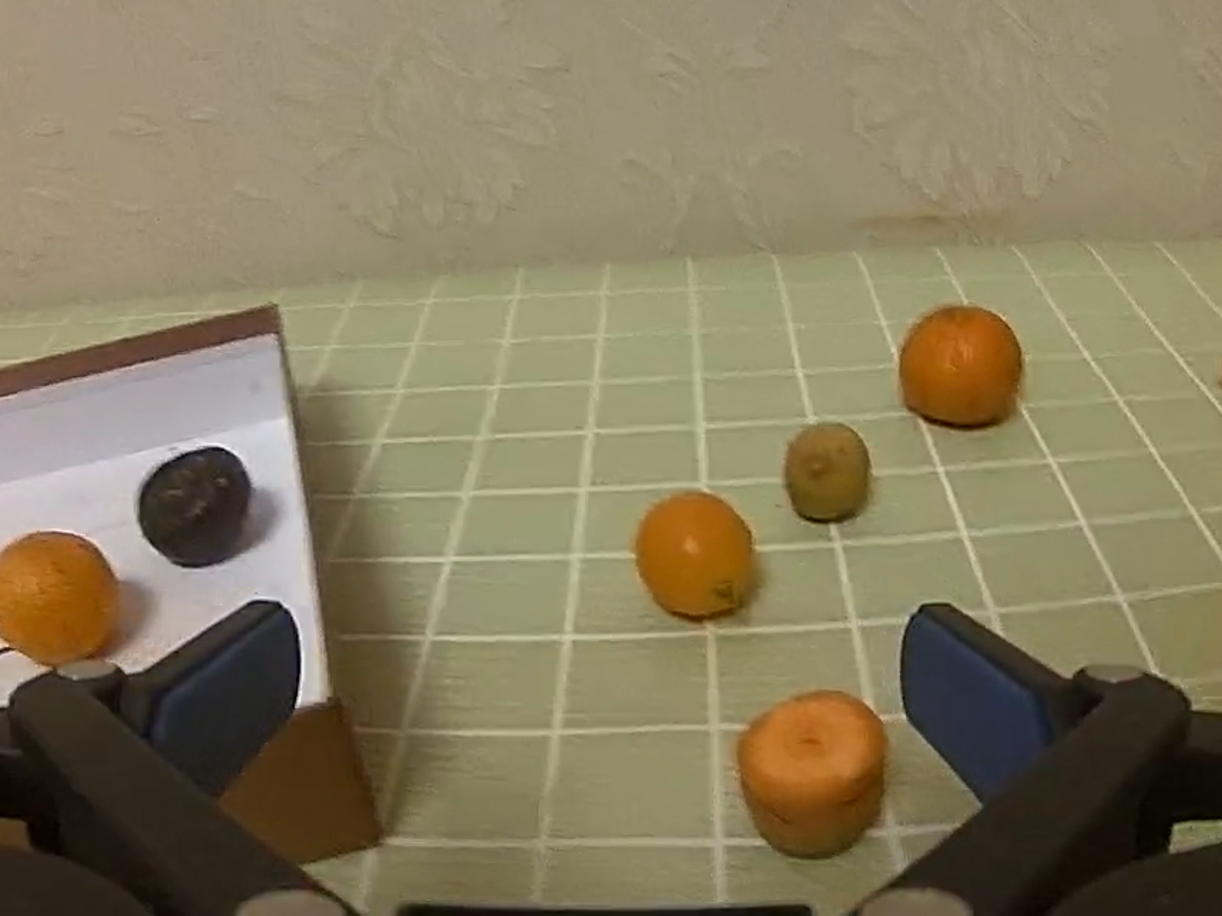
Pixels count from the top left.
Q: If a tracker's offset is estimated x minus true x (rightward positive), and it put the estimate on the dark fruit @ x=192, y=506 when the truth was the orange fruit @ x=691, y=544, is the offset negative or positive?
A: negative
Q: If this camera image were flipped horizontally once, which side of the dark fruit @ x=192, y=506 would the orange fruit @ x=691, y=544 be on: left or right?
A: left
